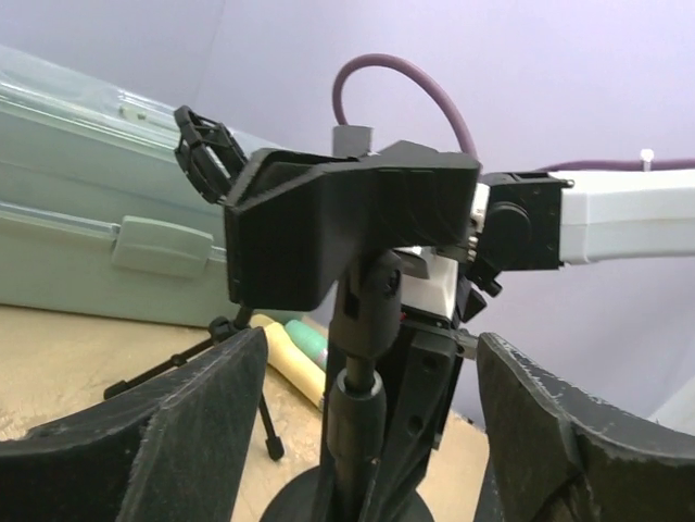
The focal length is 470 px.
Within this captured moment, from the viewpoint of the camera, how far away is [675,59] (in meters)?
0.525

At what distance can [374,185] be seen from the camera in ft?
0.411

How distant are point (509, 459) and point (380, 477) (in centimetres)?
14.0

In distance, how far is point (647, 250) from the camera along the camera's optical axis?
0.914 ft

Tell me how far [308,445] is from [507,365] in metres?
0.434

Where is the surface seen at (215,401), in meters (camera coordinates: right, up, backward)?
(-0.029, -0.031, -0.107)

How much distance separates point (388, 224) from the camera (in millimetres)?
133

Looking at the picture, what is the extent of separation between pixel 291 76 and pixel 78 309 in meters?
0.456

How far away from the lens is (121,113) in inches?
20.30

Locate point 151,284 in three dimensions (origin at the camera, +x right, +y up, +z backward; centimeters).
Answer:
(-21.2, -2.5, -53.2)

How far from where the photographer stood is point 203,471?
0.100 m

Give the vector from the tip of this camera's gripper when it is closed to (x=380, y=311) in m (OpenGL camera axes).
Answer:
(0.004, 0.008, -0.013)

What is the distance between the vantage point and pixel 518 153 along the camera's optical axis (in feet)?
2.043

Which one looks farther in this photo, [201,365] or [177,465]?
[201,365]

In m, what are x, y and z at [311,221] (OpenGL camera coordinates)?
(-0.008, 0.009, -0.105)

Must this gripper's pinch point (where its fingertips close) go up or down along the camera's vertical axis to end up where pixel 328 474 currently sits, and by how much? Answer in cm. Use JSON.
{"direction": "down", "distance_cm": 8.0}

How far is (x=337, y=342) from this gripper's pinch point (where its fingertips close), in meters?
0.026

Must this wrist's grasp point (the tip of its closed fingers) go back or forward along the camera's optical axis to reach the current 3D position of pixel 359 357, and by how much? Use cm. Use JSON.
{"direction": "forward", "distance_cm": 2.3}

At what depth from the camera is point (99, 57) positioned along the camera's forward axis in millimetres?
662

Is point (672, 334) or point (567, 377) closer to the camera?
point (672, 334)

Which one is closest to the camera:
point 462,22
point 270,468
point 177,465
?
point 177,465

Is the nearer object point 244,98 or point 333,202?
point 333,202

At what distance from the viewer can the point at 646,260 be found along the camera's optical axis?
0.572 m

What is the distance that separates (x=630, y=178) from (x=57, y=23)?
0.662 m

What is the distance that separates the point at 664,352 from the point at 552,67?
40.6cm

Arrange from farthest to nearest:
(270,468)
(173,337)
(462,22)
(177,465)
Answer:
1. (462,22)
2. (173,337)
3. (270,468)
4. (177,465)

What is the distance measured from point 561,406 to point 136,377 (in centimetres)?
44.6
